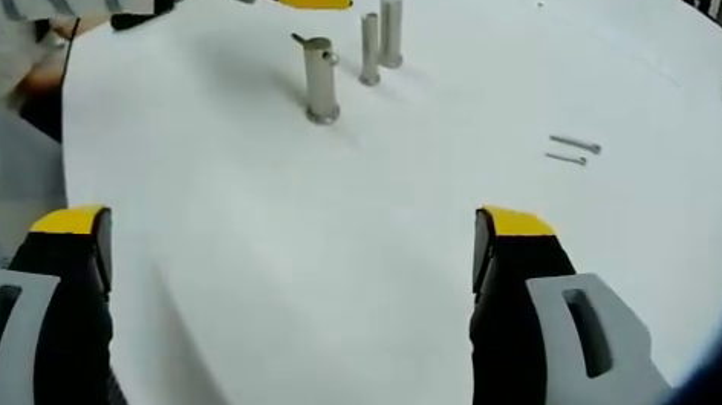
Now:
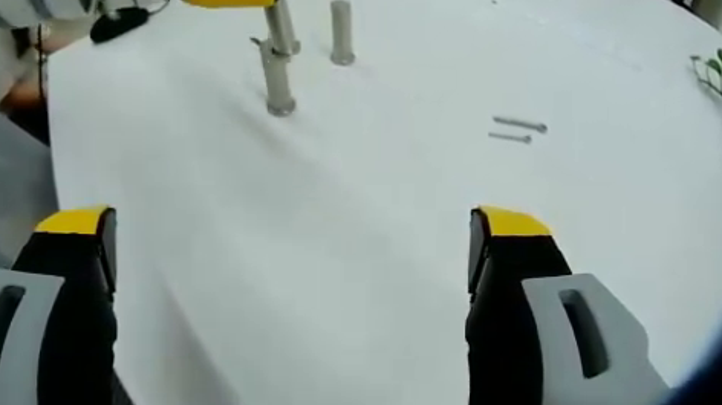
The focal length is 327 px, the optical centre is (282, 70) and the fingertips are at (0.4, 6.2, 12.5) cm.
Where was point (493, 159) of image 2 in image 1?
[548, 180]
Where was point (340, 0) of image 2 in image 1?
out of view
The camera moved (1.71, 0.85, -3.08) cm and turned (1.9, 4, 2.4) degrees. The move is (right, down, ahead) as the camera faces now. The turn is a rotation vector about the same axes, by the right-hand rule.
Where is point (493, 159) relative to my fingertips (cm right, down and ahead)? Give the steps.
In image 1: (548, 180)
Lens distortion: too large to triangulate
Depth: about 20.1 cm
Right of the camera: about 15.7 cm
Down from the camera: about 6.6 cm
From the fingertips = (right, down, depth) - fingertips = (15.7, 6.6, 20.1) - (0.4, 6.2, 12.5) = (15.3, 0.4, 7.6) cm
Would closing now pinch that exact spot? no
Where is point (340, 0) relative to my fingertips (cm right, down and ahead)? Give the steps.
In image 1: out of view, so can't triangulate
Depth: about 30.8 cm
Right of the camera: about 5.6 cm
Down from the camera: about -6.8 cm
From the fingertips = (right, down, depth) - fingertips = (5.6, -6.8, 30.8) - (0.4, 6.2, 12.5) = (5.2, -13.0, 18.3) cm
Would closing now pinch that exact spot? no
